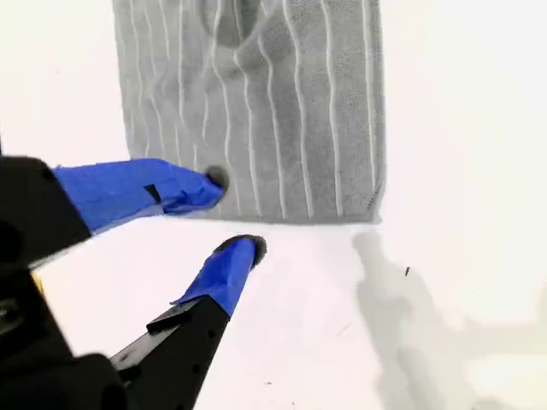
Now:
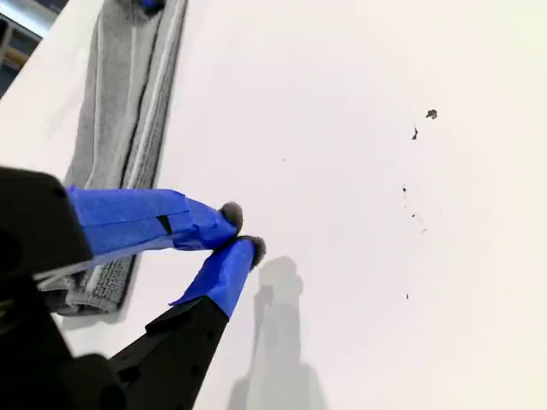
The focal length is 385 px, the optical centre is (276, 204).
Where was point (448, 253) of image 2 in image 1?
out of view
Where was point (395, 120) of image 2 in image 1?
out of view
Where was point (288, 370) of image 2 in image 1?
out of view
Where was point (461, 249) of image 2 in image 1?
out of view
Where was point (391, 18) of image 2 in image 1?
out of view
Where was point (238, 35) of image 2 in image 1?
out of view
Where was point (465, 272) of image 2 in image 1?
out of view
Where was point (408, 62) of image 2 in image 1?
out of view
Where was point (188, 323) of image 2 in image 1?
on the gripper
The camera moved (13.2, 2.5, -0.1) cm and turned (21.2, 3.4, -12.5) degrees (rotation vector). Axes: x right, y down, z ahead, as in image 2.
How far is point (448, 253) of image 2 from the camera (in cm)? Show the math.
In image 1: out of view, so can't triangulate
Depth by eye ≈ 11.7 cm
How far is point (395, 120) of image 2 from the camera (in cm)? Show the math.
In image 1: out of view, so can't triangulate
Depth by eye ≈ 14.6 cm
